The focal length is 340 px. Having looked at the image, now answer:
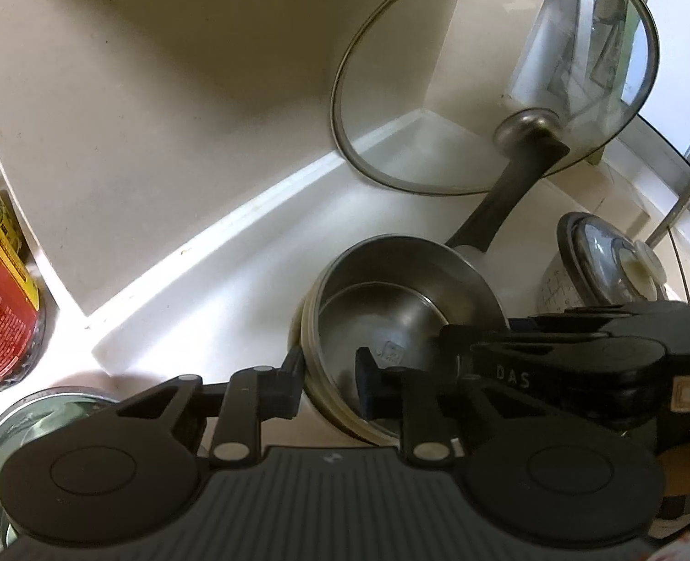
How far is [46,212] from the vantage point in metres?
0.103

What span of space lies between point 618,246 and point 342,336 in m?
0.282

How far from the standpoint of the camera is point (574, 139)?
33.4 centimetres

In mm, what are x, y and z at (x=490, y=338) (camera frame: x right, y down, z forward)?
(75, 30, 164)

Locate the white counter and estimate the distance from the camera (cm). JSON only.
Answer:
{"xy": [248, 273], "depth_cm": 26.2}

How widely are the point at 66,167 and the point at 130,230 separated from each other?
0.191 feet

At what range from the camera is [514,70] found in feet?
1.106

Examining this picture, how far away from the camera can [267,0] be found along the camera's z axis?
129 millimetres

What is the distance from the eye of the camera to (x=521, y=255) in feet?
1.197

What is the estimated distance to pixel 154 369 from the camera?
20.3cm

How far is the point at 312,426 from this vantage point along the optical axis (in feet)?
0.671

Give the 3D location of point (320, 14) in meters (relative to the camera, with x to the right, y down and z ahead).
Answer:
(-0.014, -0.164, 0.165)

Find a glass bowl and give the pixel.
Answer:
(34, 420)

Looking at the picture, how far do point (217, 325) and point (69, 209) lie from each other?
14.0 cm

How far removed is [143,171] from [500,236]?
0.366 meters

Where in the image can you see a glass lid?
(491, 90)

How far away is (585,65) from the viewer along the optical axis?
0.908ft

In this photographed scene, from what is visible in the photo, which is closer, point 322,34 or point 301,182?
point 322,34

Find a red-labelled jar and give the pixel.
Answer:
(1, 292)

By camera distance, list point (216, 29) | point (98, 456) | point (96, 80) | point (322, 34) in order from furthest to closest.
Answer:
point (322, 34)
point (216, 29)
point (96, 80)
point (98, 456)

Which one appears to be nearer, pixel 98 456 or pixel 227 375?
pixel 98 456
